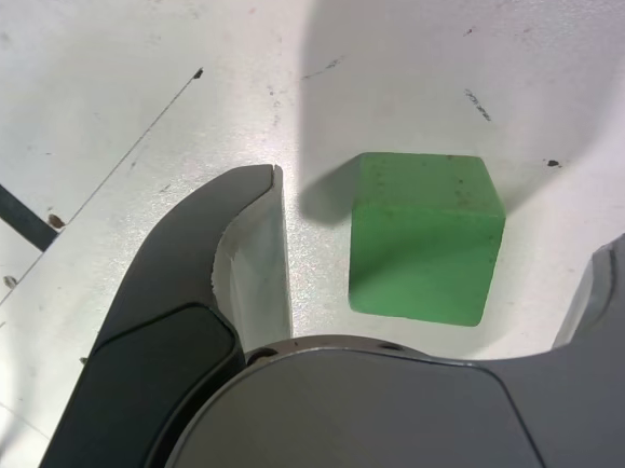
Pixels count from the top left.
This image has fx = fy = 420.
Does the width of the green cube at 424,238 exceed 1.6 centimeters? Yes or no?
Answer: yes
Camera distance of the green cube at 424,238 (cm)? No need to be exact. Digits only.
Answer: 11
